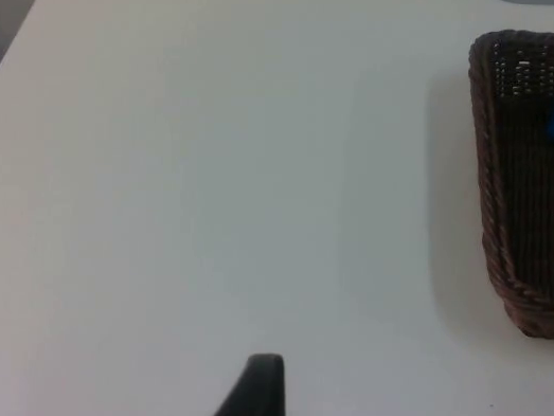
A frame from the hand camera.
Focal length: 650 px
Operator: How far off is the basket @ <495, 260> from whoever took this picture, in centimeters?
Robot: 40.3
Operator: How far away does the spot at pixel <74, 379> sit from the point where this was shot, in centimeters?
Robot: 42.8
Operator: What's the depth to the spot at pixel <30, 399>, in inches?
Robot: 16.5
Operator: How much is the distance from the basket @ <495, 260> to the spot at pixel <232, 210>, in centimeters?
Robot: 21.2
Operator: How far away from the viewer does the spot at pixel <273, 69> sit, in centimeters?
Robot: 64.4
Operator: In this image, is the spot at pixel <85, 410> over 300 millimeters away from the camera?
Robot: Yes.
